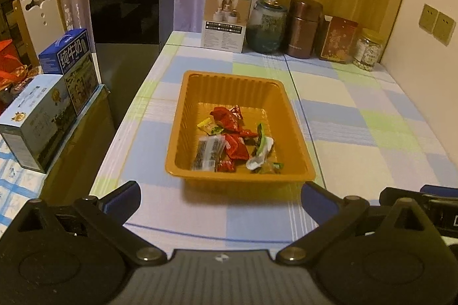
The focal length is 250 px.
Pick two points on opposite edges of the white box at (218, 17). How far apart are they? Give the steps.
Physical size ≈ 13.1 cm
Opposite edges: (203, 15), (247, 22)
Apparent size = √((247 − 203)² + (22 − 15)²) = 45 px
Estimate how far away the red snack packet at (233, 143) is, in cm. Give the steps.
Physical size ≈ 4.7 cm
Opposite edges: (230, 134), (240, 159)
Apparent size = √((240 − 230)² + (159 − 134)²) = 27 px
Distance from the camera = focal length × physical size / apparent size = 250 × 4.7 / 27 = 43.5 cm
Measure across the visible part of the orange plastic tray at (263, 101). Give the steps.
Physical size ≈ 21.4 cm
Opposite edges: (173, 123), (301, 134)
Apparent size = √((301 − 173)² + (134 − 123)²) = 128 px
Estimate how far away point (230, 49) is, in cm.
75.1
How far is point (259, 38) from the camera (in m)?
0.75
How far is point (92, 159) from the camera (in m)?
0.99
